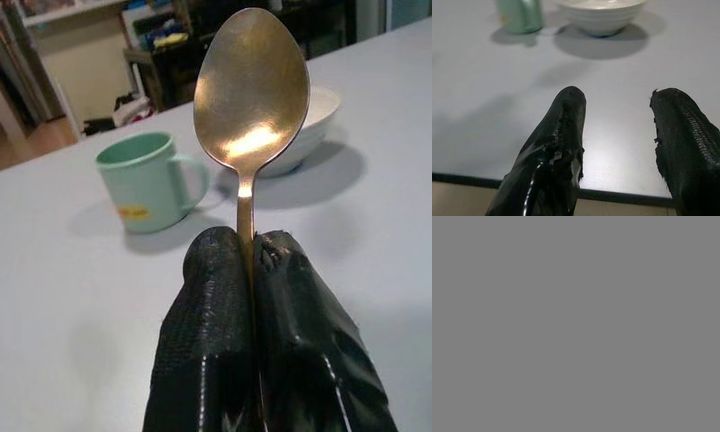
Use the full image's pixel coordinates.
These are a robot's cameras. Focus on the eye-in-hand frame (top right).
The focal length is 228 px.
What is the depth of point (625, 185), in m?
0.184
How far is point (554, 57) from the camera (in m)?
0.344
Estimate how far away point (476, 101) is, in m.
0.267
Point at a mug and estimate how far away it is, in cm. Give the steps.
Pixel: (518, 3)
Edge pixels: (497, 9), (539, 2)
Size in pixels = sqrt((539 - 497)^2 + (9 - 2)^2) = 43 px
Real size: about 7.1 cm
Distance from the camera = focal length * real size / size in pixels = 228 * 7.1 / 43 = 37.6 cm
